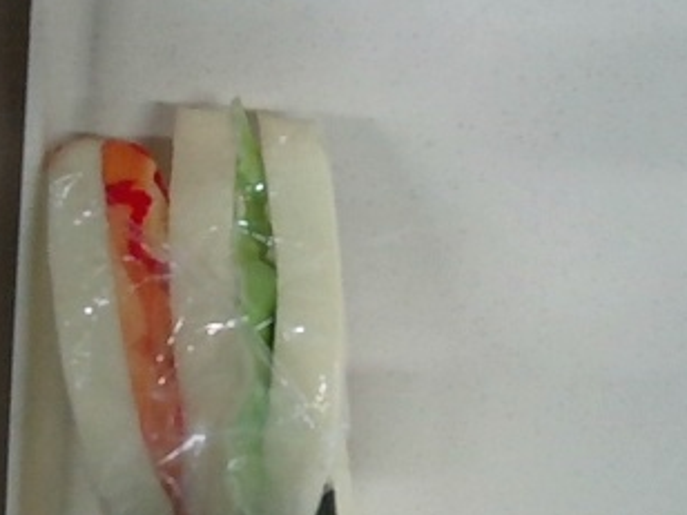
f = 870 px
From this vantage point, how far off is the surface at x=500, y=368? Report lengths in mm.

About 212 millimetres from the camera.

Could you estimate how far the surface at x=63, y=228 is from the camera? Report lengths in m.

0.149 metres, roughly.

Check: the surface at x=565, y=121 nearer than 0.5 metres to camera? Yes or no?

yes

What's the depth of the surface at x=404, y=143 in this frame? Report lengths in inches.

Roughly 7.5 inches.

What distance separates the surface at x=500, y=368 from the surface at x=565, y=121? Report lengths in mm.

Straight line: 62 millimetres.

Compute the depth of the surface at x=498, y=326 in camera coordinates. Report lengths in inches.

8.2 inches or so.

